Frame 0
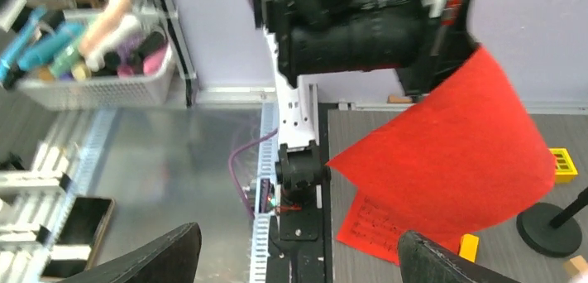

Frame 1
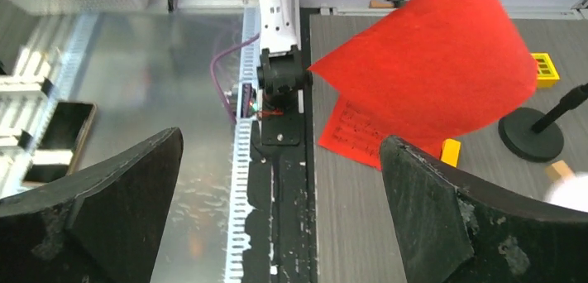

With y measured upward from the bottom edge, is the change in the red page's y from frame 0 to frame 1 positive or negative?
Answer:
Positive.
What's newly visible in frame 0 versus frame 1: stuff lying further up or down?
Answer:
Up.
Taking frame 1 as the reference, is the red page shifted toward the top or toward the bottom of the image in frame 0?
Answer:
Toward the bottom.
